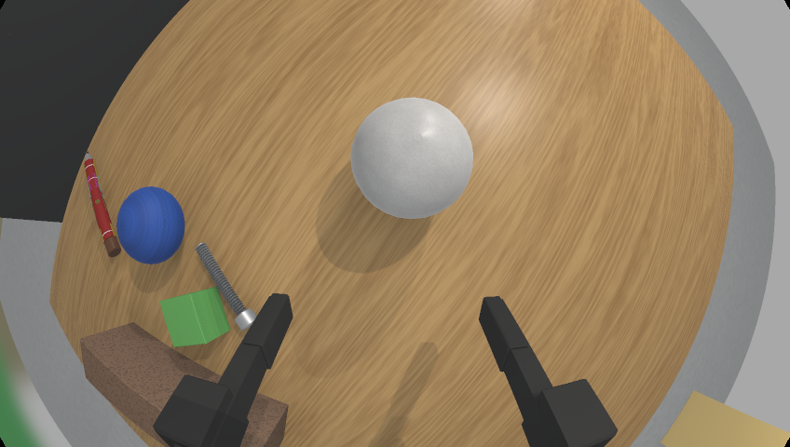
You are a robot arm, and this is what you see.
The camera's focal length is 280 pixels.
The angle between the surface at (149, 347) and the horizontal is 90 deg.
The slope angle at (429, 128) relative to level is 11 deg.
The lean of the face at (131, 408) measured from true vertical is 90 deg.
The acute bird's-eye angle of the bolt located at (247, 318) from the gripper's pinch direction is 52 deg.
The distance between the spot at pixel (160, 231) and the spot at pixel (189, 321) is 2.4 inches.
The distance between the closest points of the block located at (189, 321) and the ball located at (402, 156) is 5.1 inches.
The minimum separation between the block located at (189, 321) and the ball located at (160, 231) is 1.0 inches.
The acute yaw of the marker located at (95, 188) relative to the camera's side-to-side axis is 51 deg.
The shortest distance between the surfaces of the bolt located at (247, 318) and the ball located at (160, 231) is 0.5 inches.
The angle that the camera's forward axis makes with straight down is 3 deg.
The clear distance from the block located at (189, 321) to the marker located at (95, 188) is 3.8 inches.
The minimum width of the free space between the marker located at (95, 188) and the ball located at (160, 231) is 2.1 inches.
